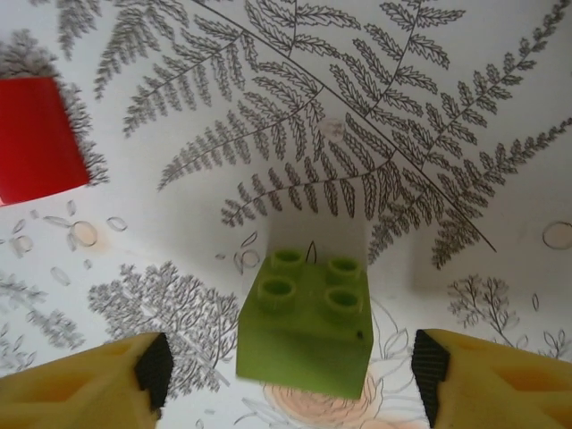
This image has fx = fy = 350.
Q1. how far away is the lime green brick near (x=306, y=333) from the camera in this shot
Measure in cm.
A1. 7.8 cm

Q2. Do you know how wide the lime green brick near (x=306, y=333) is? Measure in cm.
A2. 3.1 cm

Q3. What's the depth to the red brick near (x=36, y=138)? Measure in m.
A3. 0.095 m

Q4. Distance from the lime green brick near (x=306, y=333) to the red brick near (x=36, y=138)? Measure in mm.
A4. 90 mm

